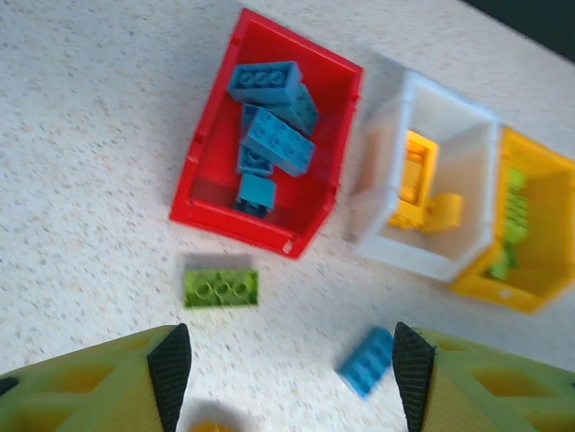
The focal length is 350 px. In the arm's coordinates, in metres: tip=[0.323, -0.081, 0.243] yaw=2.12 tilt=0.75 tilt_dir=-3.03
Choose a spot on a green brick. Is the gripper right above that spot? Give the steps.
Green brick: pixel (208, 288)
Where the gripper would land: (199, 302)
Gap right in the picture ≈ 0.007 m
Gap up in the picture ≈ 0.012 m
Picture right, in the arm's axes = (cos(yaw), sin(yaw)) = (cos(2.12), sin(2.12)) = (-0.522, 0.853)
Picture up, in the arm's axes = (-sin(yaw), cos(yaw)) = (-0.853, -0.522)
Move = gap right × picture right + gap up × picture up = 0.007 × (-0.522, 0.853) + 0.012 × (-0.853, -0.522) = (-0.014, 0.000) m
Target = tip + move = (0.323, -0.081) + (-0.014, 0.000) = (0.309, -0.081) m
Distance to move = √((-0.014)² + 0.000²) = 0.014 m
Lined up (within 0.02 m)? 0.014 < 0.02, so yes
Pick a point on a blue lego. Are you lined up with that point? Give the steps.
Blue lego: pixel (362, 371)
Where the gripper would land: (199, 302)
Gap right in the picture ≈ 0.155 m
Gap up in the picture ≈ -0.065 m
Picture right, in the arm's axes = (cos(yaw), sin(yaw)) = (cos(2.12), sin(2.12)) = (-0.522, 0.853)
Picture up, in the arm's axes = (-sin(yaw), cos(yaw)) = (-0.853, -0.522)
Move = gap right × picture right + gap up × picture up = 0.155 × (-0.522, 0.853) + (-0.065) × (-0.853, -0.522) = (-0.025, 0.166) m
Target = tip + move = (0.323, -0.081) + (-0.025, 0.166) = (0.298, 0.085) m
Distance to move = √((-0.025)² + 0.166²) = 0.168 m
Lined up (within 0.02 m)? 0.168 ≥ 0.02, so no
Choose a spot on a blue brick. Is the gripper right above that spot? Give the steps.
Blue brick: pixel (258, 83)
Where the gripper would land: (199, 302)
Gap right in the picture ≈ 0.042 m
Gap up in the picture ≈ 0.198 m
Picture right, in the arm's axes = (cos(yaw), sin(yaw)) = (cos(2.12), sin(2.12)) = (-0.522, 0.853)
Picture up, in the arm's axes = (-sin(yaw), cos(yaw)) = (-0.853, -0.522)
Move = gap right × picture right + gap up × picture up = 0.042 × (-0.522, 0.853) + 0.198 × (-0.853, -0.522) = (-0.191, -0.068) m
Target = tip + move = (0.323, -0.081) + (-0.191, -0.068) = (0.132, -0.149) m
Distance to move = √((-0.191)² + (-0.068)²) = 0.203 m
Lined up (within 0.02 m)? 0.203 ≥ 0.02, so no
